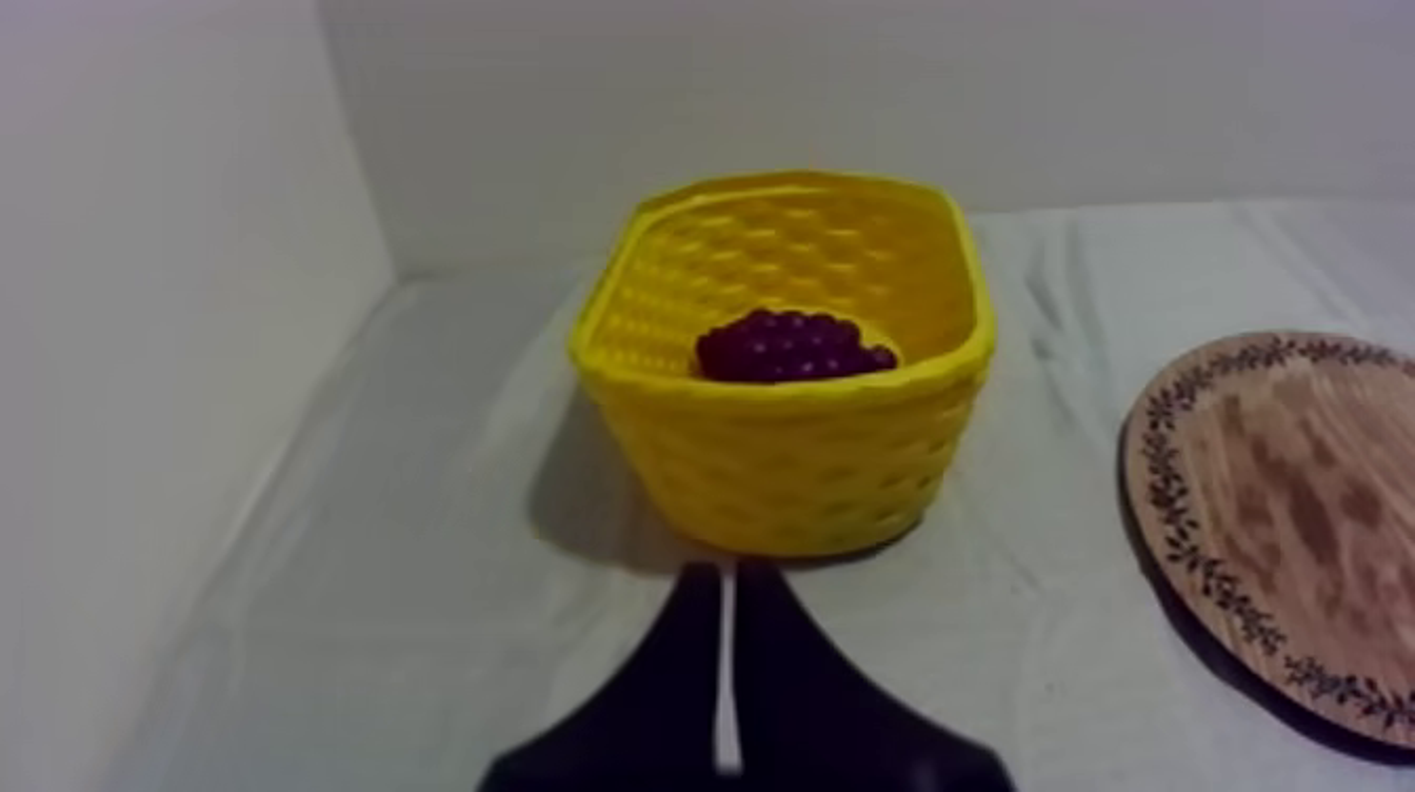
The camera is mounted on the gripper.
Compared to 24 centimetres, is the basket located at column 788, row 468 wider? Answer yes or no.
no
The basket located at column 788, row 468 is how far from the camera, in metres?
0.344
